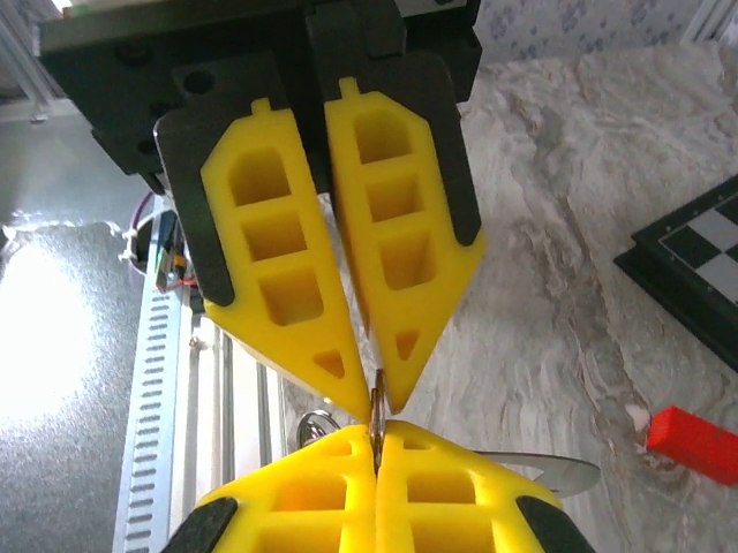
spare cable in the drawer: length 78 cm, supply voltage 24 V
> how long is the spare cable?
78 cm
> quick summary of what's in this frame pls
Two sets of yellow gripper fingers meet tip to tip around a thin metal item, above a marbled grey surface with a few objects lying on it.
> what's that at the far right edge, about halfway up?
It's part of a black-framed board with a black and white checkered pattern.
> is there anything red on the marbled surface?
Yes, there's a red block on it.
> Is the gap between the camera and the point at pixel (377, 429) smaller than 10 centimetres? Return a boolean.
true
